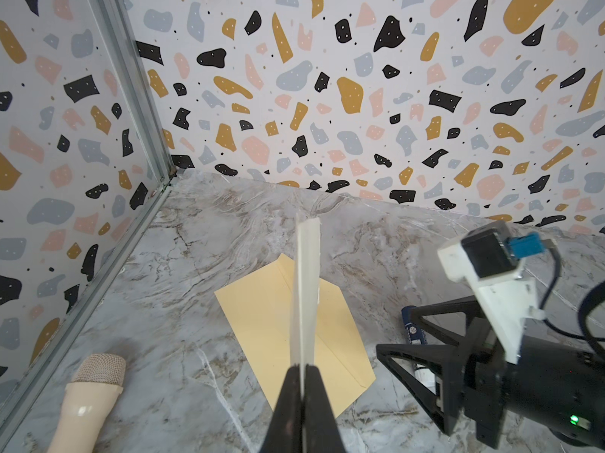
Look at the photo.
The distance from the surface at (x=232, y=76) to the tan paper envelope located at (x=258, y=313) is 14.6 in.
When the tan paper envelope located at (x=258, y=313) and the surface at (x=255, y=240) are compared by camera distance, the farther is the surface at (x=255, y=240).
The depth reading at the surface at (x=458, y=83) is 16.6 in.
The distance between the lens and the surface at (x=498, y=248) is 6.8 in.
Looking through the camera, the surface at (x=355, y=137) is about 19.6 in away.
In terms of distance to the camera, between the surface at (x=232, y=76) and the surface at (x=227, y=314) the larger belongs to the surface at (x=232, y=76).
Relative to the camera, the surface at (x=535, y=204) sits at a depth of 21.9 in.
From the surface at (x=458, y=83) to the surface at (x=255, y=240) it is 16.4 in.
